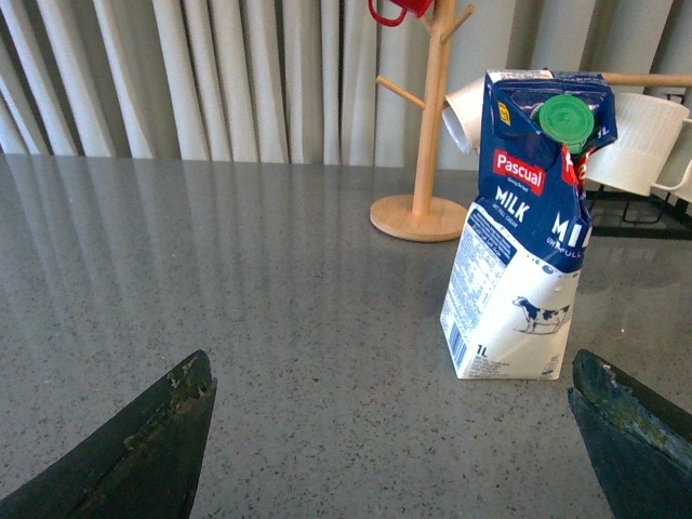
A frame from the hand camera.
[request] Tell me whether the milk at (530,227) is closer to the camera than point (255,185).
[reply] yes
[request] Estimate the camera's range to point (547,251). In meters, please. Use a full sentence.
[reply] Point (547,251) is at a depth of 0.232 m.
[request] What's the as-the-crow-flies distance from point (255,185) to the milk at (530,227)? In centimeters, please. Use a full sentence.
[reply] The segment joining point (255,185) and the milk at (530,227) has a length of 46.5 cm.
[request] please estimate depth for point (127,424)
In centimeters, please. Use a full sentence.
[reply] The depth of point (127,424) is 7.2 cm.
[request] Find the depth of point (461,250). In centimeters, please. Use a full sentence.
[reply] From where the picture was taken, point (461,250) is about 31.9 cm away.
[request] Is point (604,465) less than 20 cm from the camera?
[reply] yes
